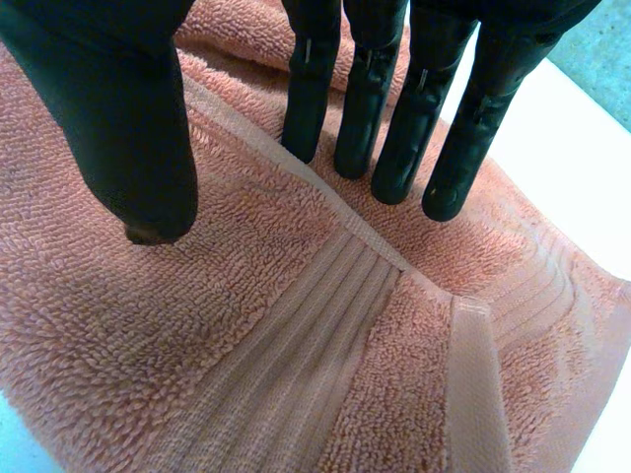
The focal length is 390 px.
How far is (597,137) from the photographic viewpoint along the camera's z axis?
405 mm

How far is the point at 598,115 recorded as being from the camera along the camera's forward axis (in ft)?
1.488

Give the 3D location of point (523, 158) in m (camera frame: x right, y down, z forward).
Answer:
(0.164, -0.058, 0.300)

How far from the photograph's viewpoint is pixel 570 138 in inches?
14.44

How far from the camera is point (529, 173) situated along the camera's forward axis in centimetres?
29.0

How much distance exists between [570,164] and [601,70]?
10.31 inches

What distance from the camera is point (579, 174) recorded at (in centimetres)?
32.8

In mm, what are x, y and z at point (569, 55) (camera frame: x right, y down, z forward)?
(343, -237, 512)

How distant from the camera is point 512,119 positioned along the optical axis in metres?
0.332

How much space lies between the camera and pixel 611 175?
0.356 meters

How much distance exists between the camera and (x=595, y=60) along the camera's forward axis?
493 millimetres

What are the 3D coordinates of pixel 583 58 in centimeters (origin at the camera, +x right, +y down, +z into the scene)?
(35.4, -22.8, 50.2)

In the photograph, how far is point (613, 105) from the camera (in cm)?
48.8
